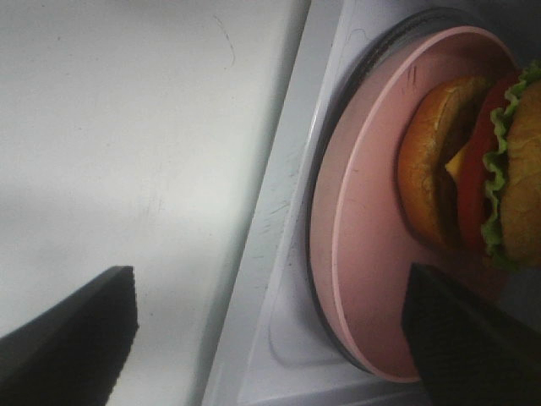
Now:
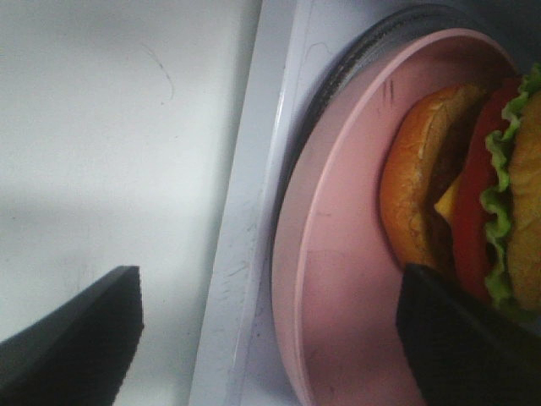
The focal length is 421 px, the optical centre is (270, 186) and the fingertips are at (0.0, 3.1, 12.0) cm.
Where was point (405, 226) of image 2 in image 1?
[418, 184]
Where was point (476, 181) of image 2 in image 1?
[480, 145]
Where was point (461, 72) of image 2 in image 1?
[472, 64]
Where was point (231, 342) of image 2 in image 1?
[269, 265]
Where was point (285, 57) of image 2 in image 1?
[332, 37]
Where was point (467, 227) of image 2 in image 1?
[470, 182]
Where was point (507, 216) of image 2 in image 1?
[503, 175]
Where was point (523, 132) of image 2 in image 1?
[521, 110]
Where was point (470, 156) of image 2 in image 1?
[477, 126]
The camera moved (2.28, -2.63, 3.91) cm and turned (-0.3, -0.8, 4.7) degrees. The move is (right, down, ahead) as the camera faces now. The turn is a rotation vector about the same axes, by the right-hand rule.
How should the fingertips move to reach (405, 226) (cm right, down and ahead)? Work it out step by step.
Same point in image 1: (418, 184)
Lens distortion: small
Without the rotation = (418, 184) rotated by (0.3, 0.8, -4.7) degrees = (424, 169)
Parallax in y = 169 - 226 = -57 px
Pixels from centre = 169 - 186 = -17 px
Depth = (focal length × move down - pixels from centre × move ahead) / parallax = (421 × (-2.63) - (-17) × 3.91) / (-57) = (-1107.23 - (-66.47)) / (-57) = -1040.76 / (-57) = 18.3 cm
Right of the camera = (x - centre x) × depth / focal length = (405 - 270) × 18.3 / 421 = 5.9 cm
Down from the camera = (y - centre y) × depth / focal length = (226 - 186) × 18.3 / 421 = 1.7 cm
From the fingertips = (right, down, depth) - fingertips = (5.9, 1.7, 18.3) - (0.0, 3.1, 12.0) = (5.9, -1.4, 6.3) cm
Is that point where the fingertips would close? no
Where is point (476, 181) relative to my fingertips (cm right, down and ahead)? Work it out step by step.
Same point in image 1: (480, 145)
Lens distortion: small
Without the rotation = (480, 145) rotated by (0.3, 0.8, -4.7) degrees = (483, 125)
Parallax in y = 125 - 181 = -56 px
Pixels from centre = 125 - 186 = -61 px
Depth = (focal length × move down - pixels from centre × move ahead) / parallax = (421 × (-2.63) - (-61) × 3.91) / (-56) = (-1107.23 - (-238.51)) / (-56) = -868.72 / (-56) = 15.5 cm
Right of the camera = (x - centre x) × depth / focal length = (476 - 270) × 15.5 / 421 = 7.6 cm
Down from the camera = (y - centre y) × depth / focal length = (181 - 186) × 15.5 / 421 = -0.2 cm
From the fingertips = (right, down, depth) - fingertips = (7.6, -0.2, 15.5) - (0.0, 3.1, 12.0) = (7.6, -3.3, 3.5) cm
Is that point where the fingertips would close? no
